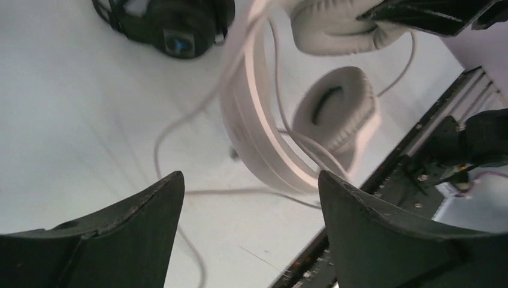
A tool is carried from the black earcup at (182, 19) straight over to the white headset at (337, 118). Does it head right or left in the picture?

right

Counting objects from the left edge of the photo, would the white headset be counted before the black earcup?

no

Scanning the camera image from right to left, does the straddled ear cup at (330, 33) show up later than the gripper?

no

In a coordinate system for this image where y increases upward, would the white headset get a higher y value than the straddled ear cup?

no

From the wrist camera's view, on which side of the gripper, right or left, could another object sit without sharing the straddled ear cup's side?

left

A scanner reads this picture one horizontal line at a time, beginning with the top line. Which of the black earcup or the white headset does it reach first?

the black earcup

